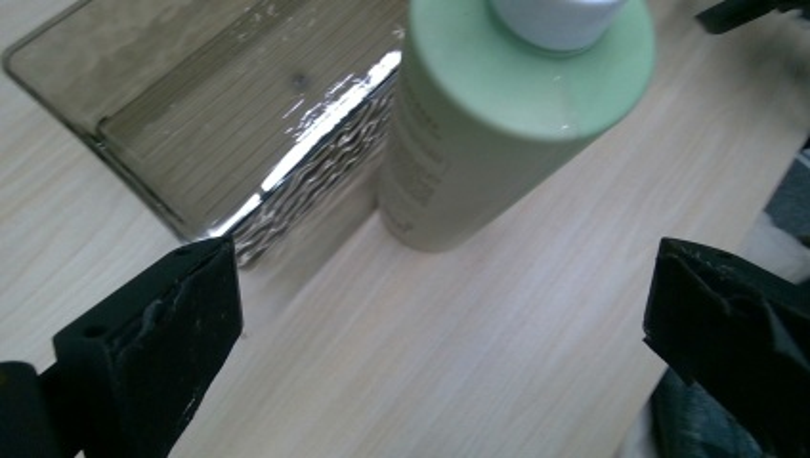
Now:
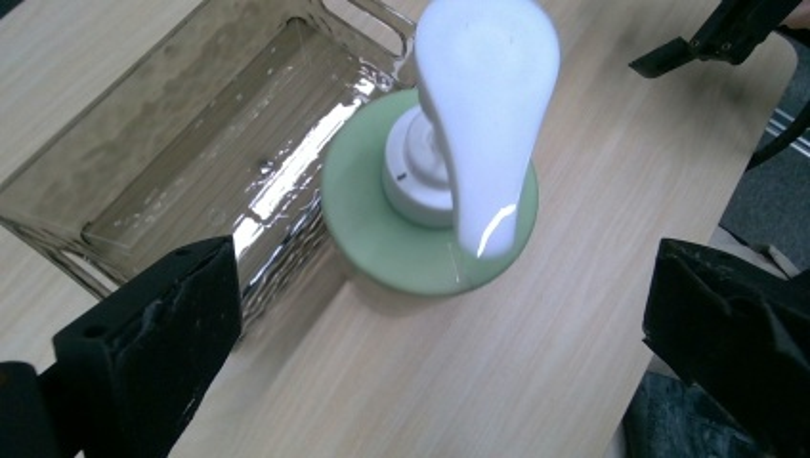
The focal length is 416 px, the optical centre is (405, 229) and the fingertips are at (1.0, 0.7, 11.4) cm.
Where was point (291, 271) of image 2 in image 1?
[321, 187]
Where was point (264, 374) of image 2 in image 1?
[279, 297]
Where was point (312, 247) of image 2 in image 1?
[346, 165]
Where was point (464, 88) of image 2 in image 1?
out of view
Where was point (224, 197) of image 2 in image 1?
[254, 107]
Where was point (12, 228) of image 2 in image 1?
[34, 97]
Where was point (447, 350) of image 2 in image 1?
[478, 293]
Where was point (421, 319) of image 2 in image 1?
[453, 257]
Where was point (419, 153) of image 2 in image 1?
out of view
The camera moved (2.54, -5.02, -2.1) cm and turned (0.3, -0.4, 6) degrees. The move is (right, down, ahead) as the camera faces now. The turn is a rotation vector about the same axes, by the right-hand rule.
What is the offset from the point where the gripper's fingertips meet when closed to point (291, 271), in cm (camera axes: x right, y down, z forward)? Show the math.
Match in image 1: (321, 187)
Lens distortion: small
Corrected for the turn = (321, 187) rotated by (-0.3, 0.4, -6) degrees = (320, 198)
Parallax in y = 198 − 271 = -73 px
Pixels from centre = 198 − 229 = -31 px
Depth = (focal length × move down − pixels from centre × move ahead) ÷ parallax = (416 × (-5.02) − (-31) × (-2.1)) ÷ (-73) = (-2088.32 − 65.1) ÷ (-73) = -2153.42 ÷ (-73) = 29.5 cm
Right of the camera = (x − centre x) × depth ÷ focal length = (291 − 405) × 29.5 ÷ 416 = -8.1 cm
Down from the camera = (y − centre y) × depth ÷ focal length = (271 − 229) × 29.5 ÷ 416 = 3.0 cm
From the fingertips = (right, down, depth) − fingertips = (-8.1, 3.0, 29.5) − (1.0, 0.7, 11.4) = (-9.1, 2.3, 18.1) cm
Is that point where the fingertips would close? no
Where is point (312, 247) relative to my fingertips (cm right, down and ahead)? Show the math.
Match in image 1: (346, 165)
Lens distortion: small
Corrected for the turn = (346, 165) rotated by (-0.3, 0.4, -6) degrees = (343, 174)
Parallax in y = 174 − 247 = -73 px
Pixels from centre = 174 − 229 = -55 px
Depth = (focal length × move down − pixels from centre × move ahead) ÷ parallax = (416 × (-5.02) − (-55) × (-2.1)) ÷ (-73) = (-2088.32 − 115.5) ÷ (-73) = -2203.82 ÷ (-73) = 30.2 cm
Right of the camera = (x − centre x) × depth ÷ focal length = (312 − 405) × 30.2 ÷ 416 = -6.8 cm
Down from the camera = (y − centre y) × depth ÷ focal length = (247 − 229) × 30.2 ÷ 416 = 1.3 cm
From the fingertips = (right, down, depth) − fingertips = (-6.8, 1.3, 30.2) − (1.0, 0.7, 11.4) = (-7.8, 0.6, 18.8) cm
Is that point where the fingertips would close? no
